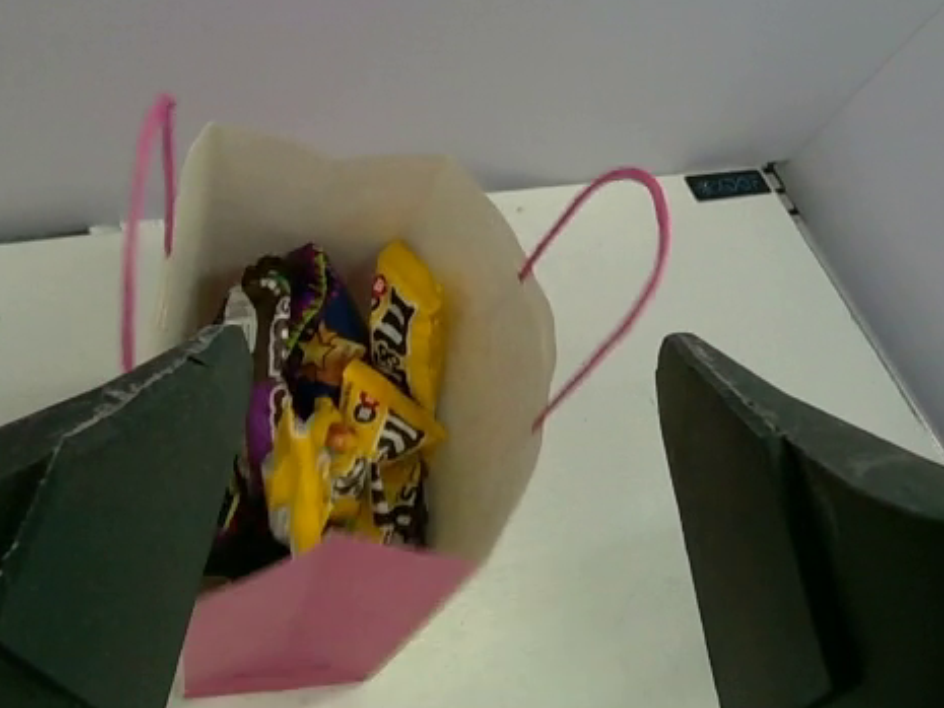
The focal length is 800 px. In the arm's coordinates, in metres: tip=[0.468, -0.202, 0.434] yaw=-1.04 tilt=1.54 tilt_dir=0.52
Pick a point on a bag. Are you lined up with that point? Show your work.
Bag: pixel (319, 617)
Spot straight below the gripper: (298, 587)
Offset right in the picture: about 0.018 m
Offset up in the picture: about 0.003 m
Picture right, in the arm's axes = (cos(yaw), sin(yaw)) = (cos(-1.04), sin(-1.04)) = (0.506, -0.862)
Picture up, in the arm's axes = (-sin(yaw), cos(yaw)) = (0.862, 0.506)
Move = offset right * picture right + offset up * picture up = 0.018 * (0.506, -0.862) + 0.003 * (0.862, 0.506) = (0.012, -0.014) m
New position = tip + move = (0.468, -0.202) + (0.012, -0.014) = (0.480, -0.216) m
Length of the move = sqrt(0.012^2 + (-0.014)^2) = 0.018 m
Lined up (within 0.02 m)? 0.018 < 0.02, so yes
